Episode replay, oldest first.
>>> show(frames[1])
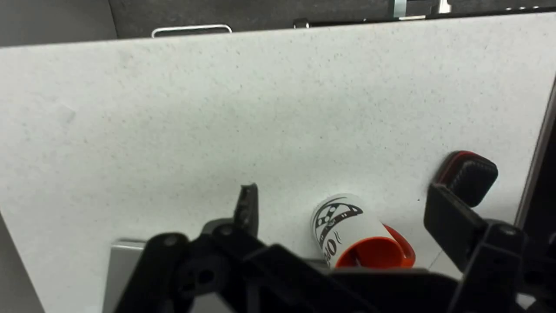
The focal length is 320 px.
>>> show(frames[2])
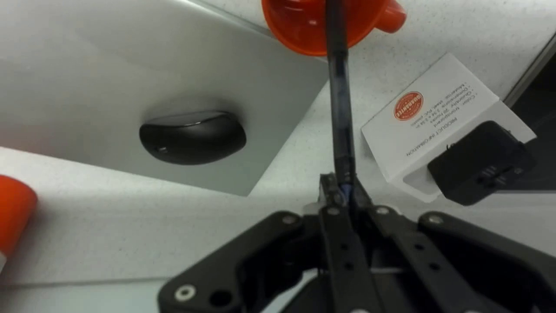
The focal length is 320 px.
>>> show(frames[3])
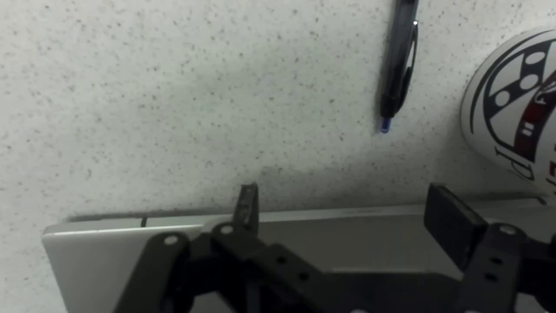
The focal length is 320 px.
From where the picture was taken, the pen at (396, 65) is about 0.173 m away.
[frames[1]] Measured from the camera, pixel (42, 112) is 0.330 m away.
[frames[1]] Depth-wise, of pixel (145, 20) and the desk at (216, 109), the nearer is the desk at (216, 109).
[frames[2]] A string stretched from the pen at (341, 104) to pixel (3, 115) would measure 0.341 m.
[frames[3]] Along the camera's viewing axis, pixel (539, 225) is 0.225 m out.
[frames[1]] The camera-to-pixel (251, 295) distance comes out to 0.097 m.
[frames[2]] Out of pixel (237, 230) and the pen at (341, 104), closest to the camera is the pen at (341, 104).
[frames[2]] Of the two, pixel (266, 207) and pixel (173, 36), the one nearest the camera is pixel (173, 36).
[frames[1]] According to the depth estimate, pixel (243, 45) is 0.341 m from the camera.
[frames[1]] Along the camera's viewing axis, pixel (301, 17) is 1.218 m out.
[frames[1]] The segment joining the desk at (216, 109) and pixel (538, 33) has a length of 0.403 m.
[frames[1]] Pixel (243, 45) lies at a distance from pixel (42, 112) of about 0.220 m.
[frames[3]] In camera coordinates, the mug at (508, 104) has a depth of 0.161 m.
